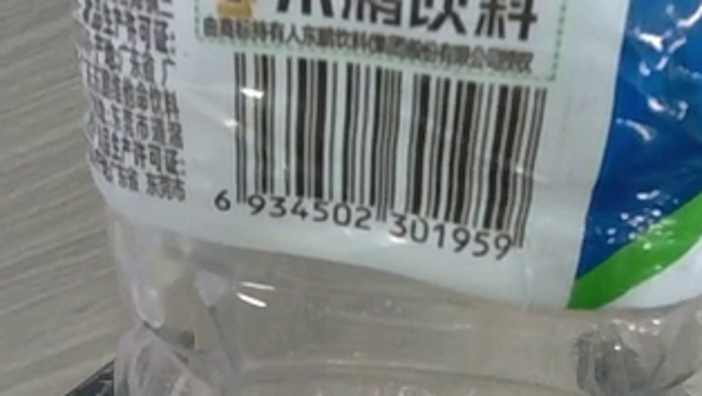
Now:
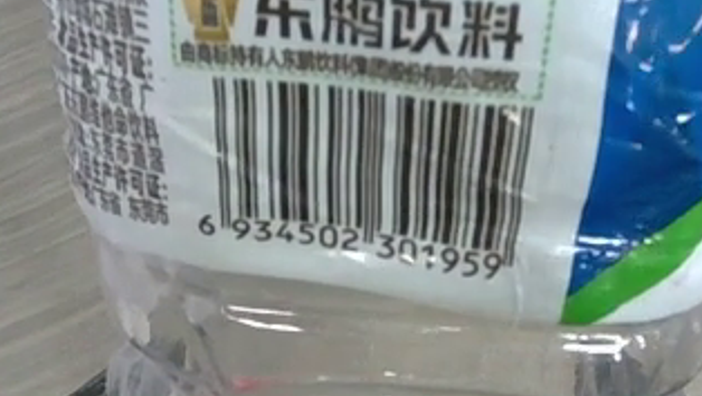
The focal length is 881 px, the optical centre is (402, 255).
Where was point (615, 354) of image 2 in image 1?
moved
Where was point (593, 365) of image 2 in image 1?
moved
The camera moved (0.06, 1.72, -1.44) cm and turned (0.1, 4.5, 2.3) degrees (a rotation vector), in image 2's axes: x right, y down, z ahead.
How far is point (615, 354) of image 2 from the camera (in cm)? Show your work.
Match in image 1: it moved, so can't triangulate
Depth by eye ≈ 8.1 cm
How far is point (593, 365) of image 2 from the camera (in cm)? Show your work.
Match in image 1: it moved, so can't triangulate
Depth by eye ≈ 8.2 cm
